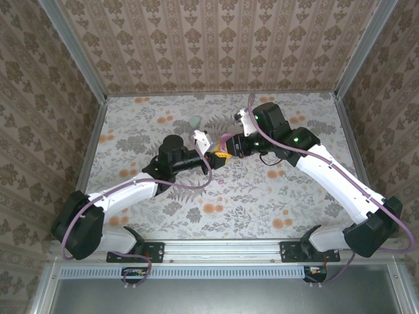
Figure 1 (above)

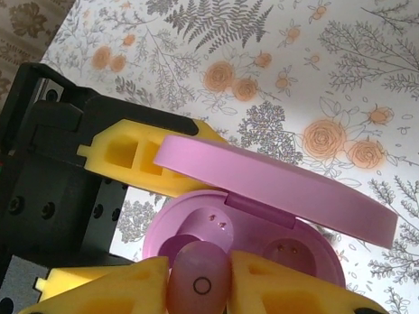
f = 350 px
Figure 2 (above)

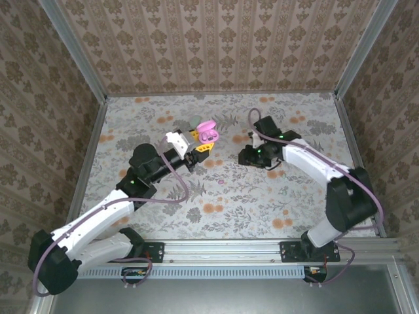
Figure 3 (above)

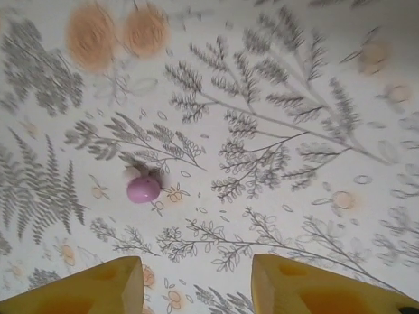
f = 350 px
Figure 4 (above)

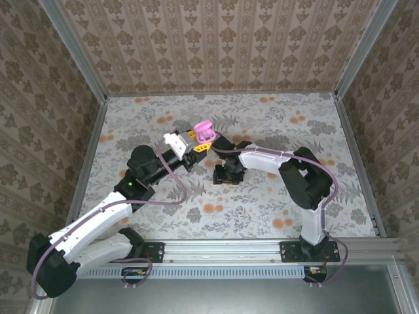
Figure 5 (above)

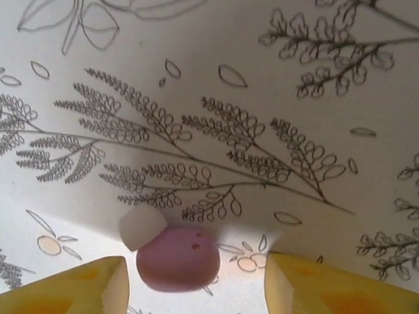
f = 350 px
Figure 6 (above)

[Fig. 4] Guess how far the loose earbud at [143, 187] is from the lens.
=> 211 mm
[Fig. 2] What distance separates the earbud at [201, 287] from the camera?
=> 83 mm
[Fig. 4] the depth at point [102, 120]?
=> 227 mm
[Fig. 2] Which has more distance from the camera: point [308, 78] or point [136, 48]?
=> point [136, 48]
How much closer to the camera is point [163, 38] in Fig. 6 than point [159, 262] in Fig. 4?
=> 163 mm
